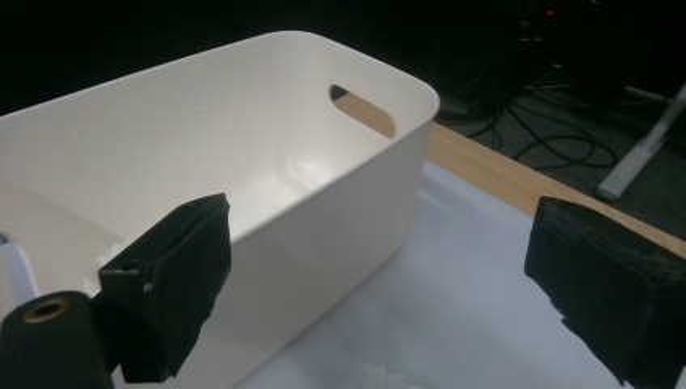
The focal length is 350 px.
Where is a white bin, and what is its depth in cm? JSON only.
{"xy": [222, 122], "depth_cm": 32.1}
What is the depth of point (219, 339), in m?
0.184
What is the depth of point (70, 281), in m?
0.235
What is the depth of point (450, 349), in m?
0.258
